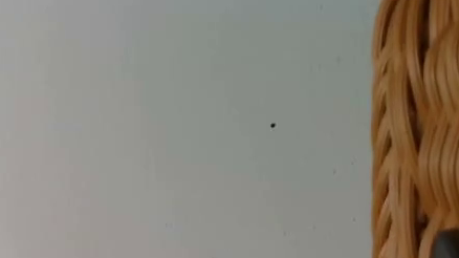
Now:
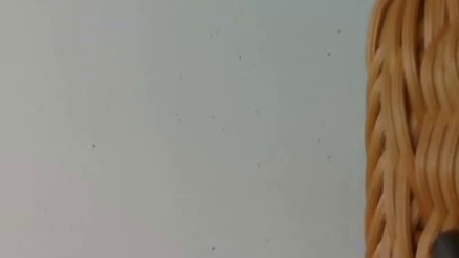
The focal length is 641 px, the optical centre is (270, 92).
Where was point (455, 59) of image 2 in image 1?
moved
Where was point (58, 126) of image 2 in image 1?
[188, 233]
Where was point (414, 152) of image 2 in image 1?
moved
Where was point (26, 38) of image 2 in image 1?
[160, 163]
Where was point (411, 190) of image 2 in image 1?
moved
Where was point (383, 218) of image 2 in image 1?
moved
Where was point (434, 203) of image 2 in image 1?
moved
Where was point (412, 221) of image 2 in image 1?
moved
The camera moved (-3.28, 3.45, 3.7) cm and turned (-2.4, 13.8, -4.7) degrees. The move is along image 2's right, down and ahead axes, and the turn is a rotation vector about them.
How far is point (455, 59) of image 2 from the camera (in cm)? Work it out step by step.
Match in image 1: it moved, so can't triangulate
Depth by eye ≈ 11.9 cm
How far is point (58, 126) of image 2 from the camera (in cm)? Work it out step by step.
Match in image 1: (188, 233)
Lens distortion: small
Without the rotation = (188, 233) rotated by (2.4, -13.8, 4.7) degrees = (13, 199)
Shift in y = 199 - 126 = 73 px
Pixels from centre = 199 - 92 = 107 px
Depth = (focal length × move down - pixels from centre × move ahead) / shift = (641 × 3.45 - 107 × 3.7) / 73 = (2211.45 - 395.9) / 73 = 1815.55 / 73 = 24.9 cm
